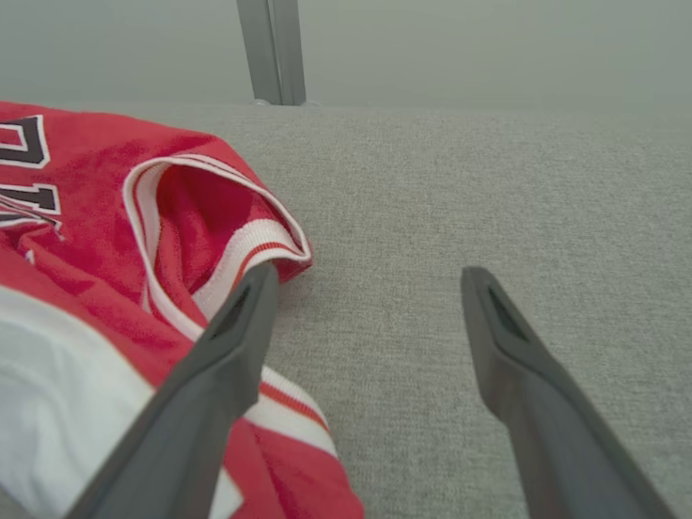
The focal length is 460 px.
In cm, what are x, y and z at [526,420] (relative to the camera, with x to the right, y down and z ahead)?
(2.9, 2.6, 7.7)

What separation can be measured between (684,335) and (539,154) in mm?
143

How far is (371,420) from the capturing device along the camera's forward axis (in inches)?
6.28

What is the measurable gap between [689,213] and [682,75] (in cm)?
44.2

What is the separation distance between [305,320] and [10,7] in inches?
27.04

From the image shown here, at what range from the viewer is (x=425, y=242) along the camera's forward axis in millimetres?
224

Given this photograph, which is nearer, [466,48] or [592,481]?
[592,481]

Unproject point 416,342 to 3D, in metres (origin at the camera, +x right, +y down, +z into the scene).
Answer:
(0.027, 0.032, 0.181)

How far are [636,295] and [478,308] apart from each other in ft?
0.45

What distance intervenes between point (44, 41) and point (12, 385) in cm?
66.5

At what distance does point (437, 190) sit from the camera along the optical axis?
0.847 ft

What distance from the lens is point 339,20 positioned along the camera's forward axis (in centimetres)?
56.7

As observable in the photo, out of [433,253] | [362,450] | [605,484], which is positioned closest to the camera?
[605,484]

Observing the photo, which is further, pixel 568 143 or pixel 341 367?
pixel 568 143

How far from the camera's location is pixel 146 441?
0.219 feet

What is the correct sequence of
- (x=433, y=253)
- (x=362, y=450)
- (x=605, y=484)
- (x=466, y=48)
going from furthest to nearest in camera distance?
1. (x=466, y=48)
2. (x=433, y=253)
3. (x=362, y=450)
4. (x=605, y=484)

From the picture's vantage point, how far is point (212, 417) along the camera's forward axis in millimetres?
77

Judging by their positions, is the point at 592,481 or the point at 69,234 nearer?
the point at 592,481

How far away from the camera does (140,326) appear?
0.517 ft

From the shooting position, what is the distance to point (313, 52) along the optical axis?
1.962 feet

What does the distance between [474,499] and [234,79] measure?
0.62 m

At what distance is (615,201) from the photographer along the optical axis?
0.24 m

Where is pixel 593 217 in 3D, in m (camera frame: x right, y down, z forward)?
(0.125, -0.021, 0.233)
